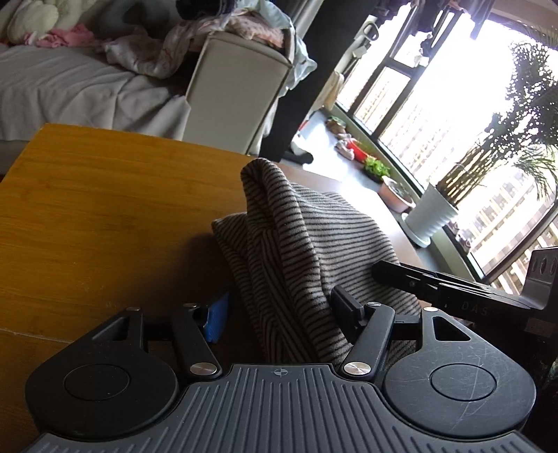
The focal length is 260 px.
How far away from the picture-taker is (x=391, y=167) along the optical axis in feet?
7.899

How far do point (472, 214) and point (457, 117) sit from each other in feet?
3.061

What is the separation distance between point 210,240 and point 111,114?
588 mm

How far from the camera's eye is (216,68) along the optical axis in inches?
22.04

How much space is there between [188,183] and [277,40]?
23.97 inches

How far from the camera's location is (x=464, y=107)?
1752mm

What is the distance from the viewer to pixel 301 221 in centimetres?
14.5

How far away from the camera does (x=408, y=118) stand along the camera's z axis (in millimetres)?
2374

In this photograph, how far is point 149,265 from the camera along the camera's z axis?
183 mm

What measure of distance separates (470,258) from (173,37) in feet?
7.224

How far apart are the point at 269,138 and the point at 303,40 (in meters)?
0.543

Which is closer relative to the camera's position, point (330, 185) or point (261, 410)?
point (261, 410)

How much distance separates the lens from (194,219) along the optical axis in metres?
0.239

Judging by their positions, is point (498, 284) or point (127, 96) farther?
point (498, 284)

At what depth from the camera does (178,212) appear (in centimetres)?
23.4

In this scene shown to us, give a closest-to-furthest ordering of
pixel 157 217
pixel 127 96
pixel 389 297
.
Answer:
pixel 389 297
pixel 157 217
pixel 127 96

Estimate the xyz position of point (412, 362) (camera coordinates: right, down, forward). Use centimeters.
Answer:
(3.7, 3.7, 5.9)

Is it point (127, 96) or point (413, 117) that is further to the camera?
point (413, 117)

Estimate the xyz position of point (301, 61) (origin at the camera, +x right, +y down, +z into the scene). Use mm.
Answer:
(78, -606, 795)

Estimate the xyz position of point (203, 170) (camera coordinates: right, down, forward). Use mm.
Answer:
(-91, -72, 297)

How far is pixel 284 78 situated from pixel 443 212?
1.474 metres

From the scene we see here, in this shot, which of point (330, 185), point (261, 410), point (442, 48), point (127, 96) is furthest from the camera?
point (442, 48)

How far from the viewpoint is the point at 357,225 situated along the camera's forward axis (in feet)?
0.608
